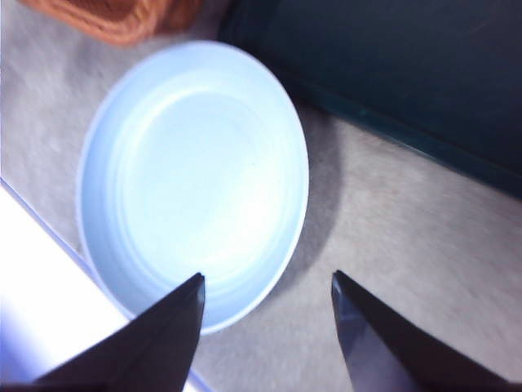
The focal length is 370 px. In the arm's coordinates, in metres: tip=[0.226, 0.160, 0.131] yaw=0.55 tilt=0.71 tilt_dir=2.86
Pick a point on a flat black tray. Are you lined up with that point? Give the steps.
Flat black tray: at (391, 66)
Where the gripper would land if lowered straight down: (359, 268)
Error right in the picture ~ 0.023 m
Error up in the picture ~ 0.117 m
Picture right, in the arm's axes = (cos(yaw), sin(yaw)) = (cos(0.55), sin(0.55)) = (0.853, 0.523)
Picture up, in the arm's axes = (-sin(yaw), cos(yaw)) = (-0.523, 0.853)
Move = error right * picture right + error up * picture up = 0.023 * (0.853, 0.523) + 0.117 * (-0.523, 0.853) = (-0.042, 0.112) m
Goal = tip + move = (0.226, 0.160) + (-0.042, 0.112) = (0.184, 0.272) m
Length of the move = sqrt((-0.042)**2 + 0.112**2) = 0.120 m
Lined up (within 0.02 m)? 0.120 >= 0.02, so no
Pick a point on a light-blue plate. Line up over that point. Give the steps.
Light-blue plate: at (196, 171)
Where the gripper would land if lowered straight down: (359, 268)
Error right in the picture ~ -0.121 m
Error up in the picture ~ 0.067 m
Picture right, in the arm's axes = (cos(yaw), sin(yaw)) = (cos(0.55), sin(0.55)) = (0.853, 0.523)
Picture up, in the arm's axes = (-sin(yaw), cos(yaw)) = (-0.523, 0.853)
Move = error right * picture right + error up * picture up = -0.121 * (0.853, 0.523) + 0.067 * (-0.523, 0.853) = (-0.138, -0.006) m
Goal = tip + move = (0.226, 0.160) + (-0.138, -0.006) = (0.088, 0.154) m
Length of the move = sqrt((-0.138)**2 + (-0.006)**2) = 0.138 m
Lined up before the move (within 0.02 m)? 0.138 >= 0.02, so no
